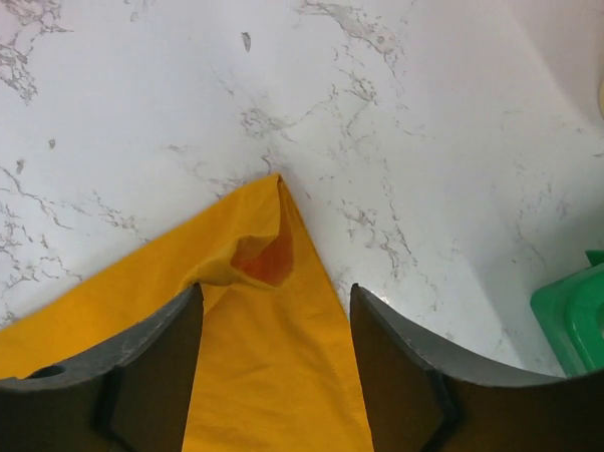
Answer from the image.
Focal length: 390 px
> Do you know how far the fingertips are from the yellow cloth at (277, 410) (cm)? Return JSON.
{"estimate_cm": 11.5}
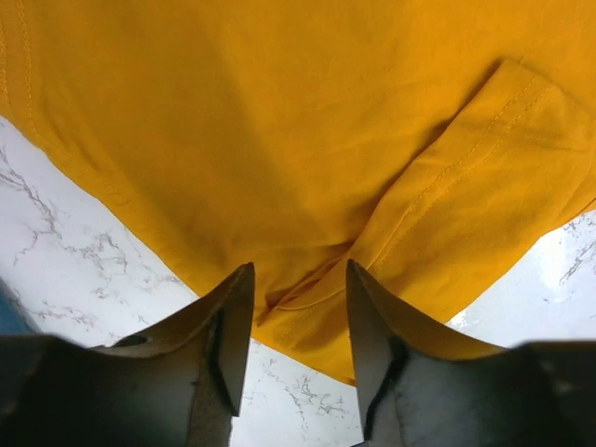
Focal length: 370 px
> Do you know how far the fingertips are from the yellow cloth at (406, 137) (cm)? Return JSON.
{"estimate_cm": 6.9}
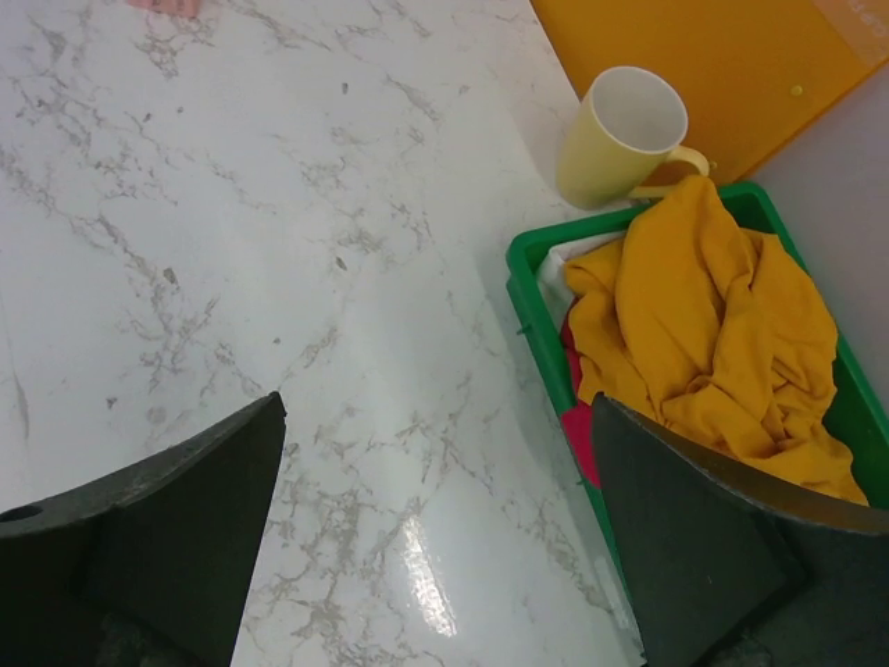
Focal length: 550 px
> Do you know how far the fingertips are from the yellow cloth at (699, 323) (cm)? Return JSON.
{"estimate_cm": 29.2}
